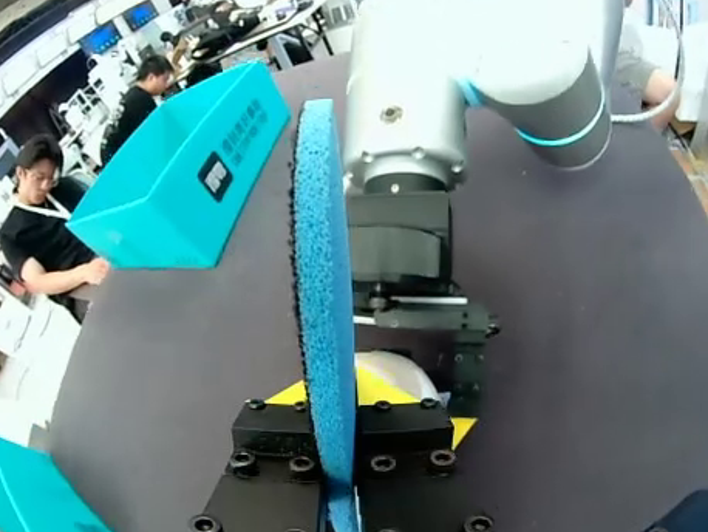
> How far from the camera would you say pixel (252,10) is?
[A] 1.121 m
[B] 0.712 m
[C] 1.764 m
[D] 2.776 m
C
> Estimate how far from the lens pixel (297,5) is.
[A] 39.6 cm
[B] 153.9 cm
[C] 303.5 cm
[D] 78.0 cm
B
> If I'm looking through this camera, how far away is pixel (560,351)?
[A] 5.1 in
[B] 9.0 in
B
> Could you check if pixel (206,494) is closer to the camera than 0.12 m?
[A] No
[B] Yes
A
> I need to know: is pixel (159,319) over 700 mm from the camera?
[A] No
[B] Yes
A
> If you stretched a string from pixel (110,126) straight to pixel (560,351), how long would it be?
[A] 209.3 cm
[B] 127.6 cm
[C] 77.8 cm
A
